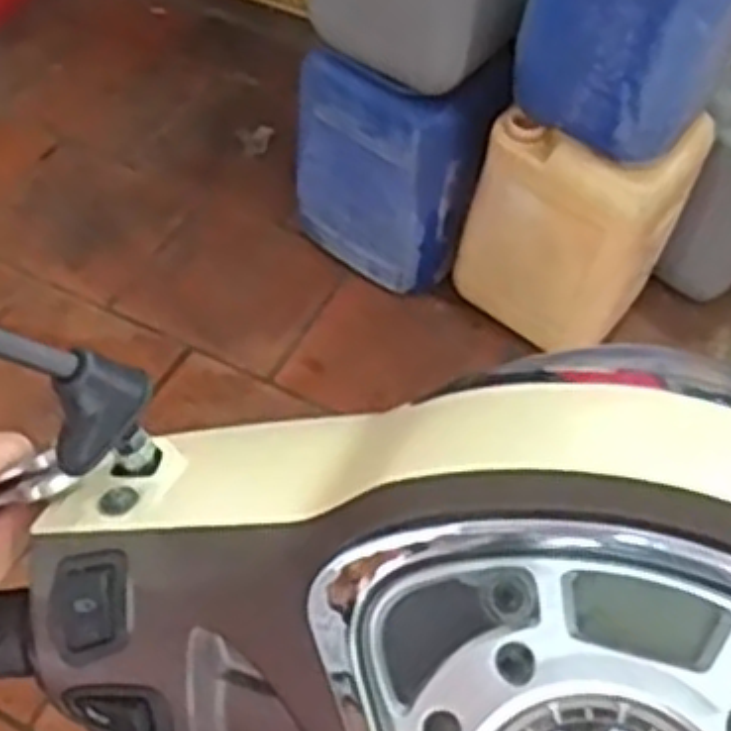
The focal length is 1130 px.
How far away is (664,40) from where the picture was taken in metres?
1.35

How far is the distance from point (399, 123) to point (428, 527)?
134.1cm

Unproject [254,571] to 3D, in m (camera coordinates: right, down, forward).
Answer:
(-0.038, 0.070, 0.385)

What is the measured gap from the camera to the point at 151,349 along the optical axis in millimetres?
1708

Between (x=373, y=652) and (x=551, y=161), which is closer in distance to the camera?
(x=373, y=652)

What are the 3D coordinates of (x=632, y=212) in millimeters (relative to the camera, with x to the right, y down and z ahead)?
(369, -212, 1564)

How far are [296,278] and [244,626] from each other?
5.031ft

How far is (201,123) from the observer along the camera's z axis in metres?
2.19

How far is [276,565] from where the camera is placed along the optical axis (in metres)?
0.38

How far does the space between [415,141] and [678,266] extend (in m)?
0.49

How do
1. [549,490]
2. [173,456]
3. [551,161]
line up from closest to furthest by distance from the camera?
[549,490], [173,456], [551,161]

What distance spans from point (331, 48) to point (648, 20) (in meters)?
0.50

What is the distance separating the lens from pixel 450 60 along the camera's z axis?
5.089ft

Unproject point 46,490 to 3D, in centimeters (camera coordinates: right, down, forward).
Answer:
(-11.8, 4.6, 41.5)

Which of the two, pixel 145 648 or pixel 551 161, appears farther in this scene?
pixel 551 161

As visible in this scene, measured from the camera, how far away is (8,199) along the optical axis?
1972 mm

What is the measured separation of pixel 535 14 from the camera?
4.808 feet

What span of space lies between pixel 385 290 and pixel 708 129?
566mm

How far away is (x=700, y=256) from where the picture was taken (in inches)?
70.76

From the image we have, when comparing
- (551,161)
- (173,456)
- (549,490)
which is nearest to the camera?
(549,490)

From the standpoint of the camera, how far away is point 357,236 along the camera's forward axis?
184.7cm

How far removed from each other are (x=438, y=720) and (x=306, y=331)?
146.7 centimetres
